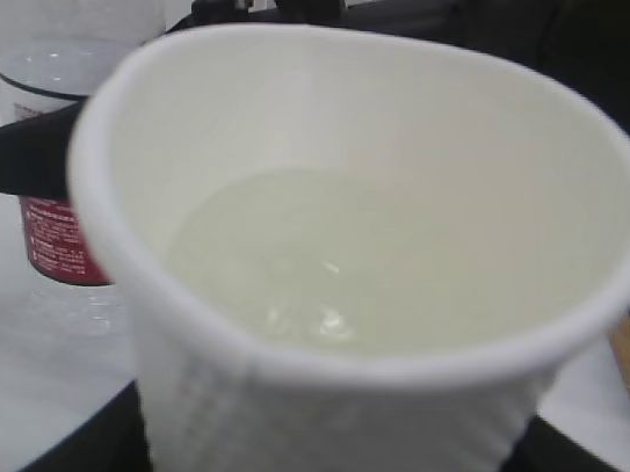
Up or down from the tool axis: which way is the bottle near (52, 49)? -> up
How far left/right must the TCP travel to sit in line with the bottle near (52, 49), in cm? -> left 8.6
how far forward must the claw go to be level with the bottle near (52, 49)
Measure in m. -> 0.102
